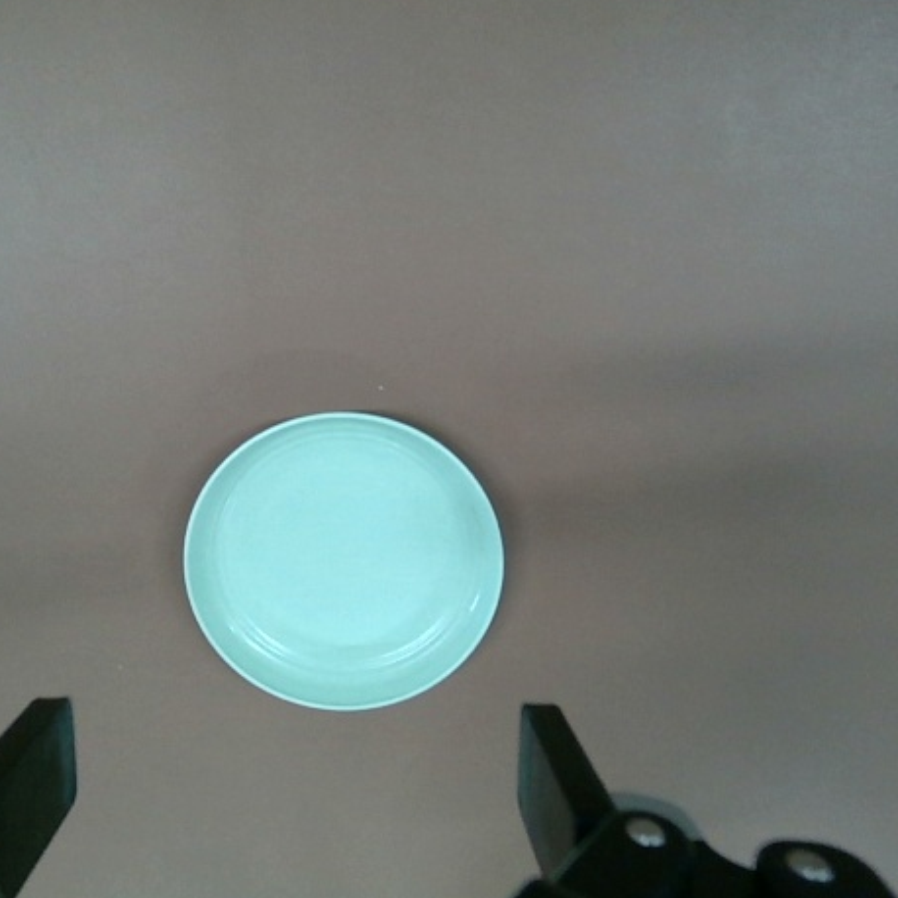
Where does the blue plate seen at (342, 548) sit laterally compared with the fingertips, in mm?

right by 6 millimeters

How deep is the blue plate seen at (342, 548) relative to the fingertips, in the gripper's pointing direction, in mm?

around 324 millimeters

